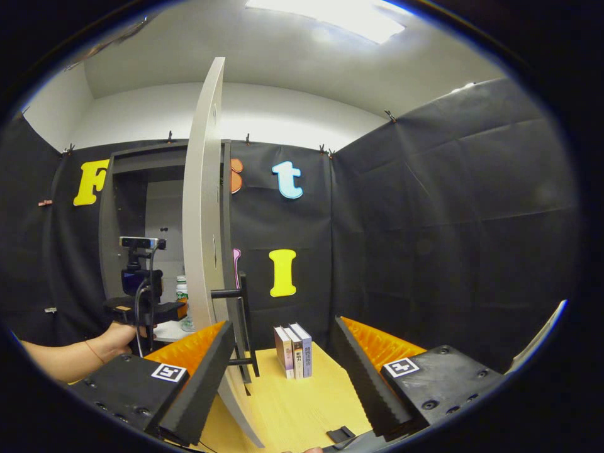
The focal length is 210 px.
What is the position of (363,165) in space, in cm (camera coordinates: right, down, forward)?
(32.1, -35.2, 95.3)

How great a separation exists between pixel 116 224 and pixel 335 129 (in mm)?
1805

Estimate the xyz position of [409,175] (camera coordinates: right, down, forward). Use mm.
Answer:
(435, -228, 702)

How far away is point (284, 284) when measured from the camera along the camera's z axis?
3.418 ft

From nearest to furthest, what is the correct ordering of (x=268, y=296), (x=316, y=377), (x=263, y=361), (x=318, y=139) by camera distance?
(x=316, y=377) < (x=263, y=361) < (x=268, y=296) < (x=318, y=139)

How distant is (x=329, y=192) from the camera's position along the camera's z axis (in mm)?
1241

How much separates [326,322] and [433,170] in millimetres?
1071

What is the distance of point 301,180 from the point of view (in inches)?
46.39

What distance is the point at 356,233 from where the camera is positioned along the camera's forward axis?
1.001 m

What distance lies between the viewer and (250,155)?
1.078 m

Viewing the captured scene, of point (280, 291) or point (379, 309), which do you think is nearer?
point (379, 309)

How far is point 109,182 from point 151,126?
92.5 centimetres

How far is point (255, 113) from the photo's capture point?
1.326 metres

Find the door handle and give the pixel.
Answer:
(246, 328)

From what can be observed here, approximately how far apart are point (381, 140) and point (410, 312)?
850 mm

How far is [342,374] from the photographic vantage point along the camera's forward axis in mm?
543

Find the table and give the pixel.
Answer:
(304, 402)

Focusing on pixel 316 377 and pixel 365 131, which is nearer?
pixel 316 377

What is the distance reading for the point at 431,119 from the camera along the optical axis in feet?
1.844
